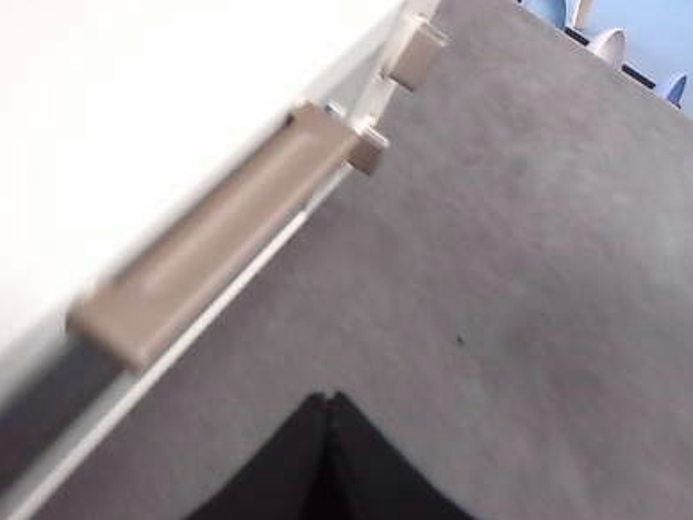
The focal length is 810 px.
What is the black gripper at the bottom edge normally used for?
Grasping objects
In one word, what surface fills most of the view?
Floor
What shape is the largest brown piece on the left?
It is a long, narrow bar with blocky ends.
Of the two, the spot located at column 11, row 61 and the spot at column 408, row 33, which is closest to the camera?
the spot located at column 11, row 61
